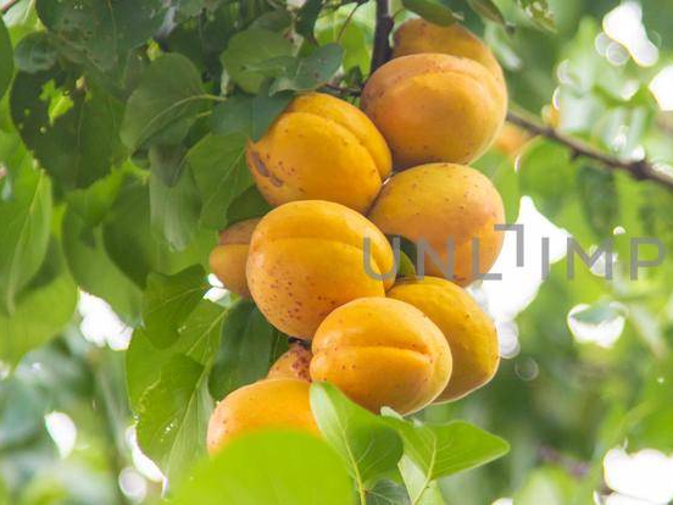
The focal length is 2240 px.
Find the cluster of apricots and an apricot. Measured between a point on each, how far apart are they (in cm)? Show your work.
Cluster of apricots: pixel (355, 227), depth ≈ 62.7 cm
Apricot: pixel (316, 264), depth ≈ 60.9 cm
Offset in the image plane ≈ 1.3 cm
Depth offset = 62.7 − 60.9 = 1.8 cm
Total distance = √(offset in the image plane² + depth offset²) = √(1.3² + 1.8²) = 2.2 cm
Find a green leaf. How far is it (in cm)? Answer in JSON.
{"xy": [173, 388], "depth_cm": 67.6}
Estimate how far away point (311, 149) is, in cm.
63.7
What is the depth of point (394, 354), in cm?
59.4
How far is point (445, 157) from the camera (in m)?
0.679
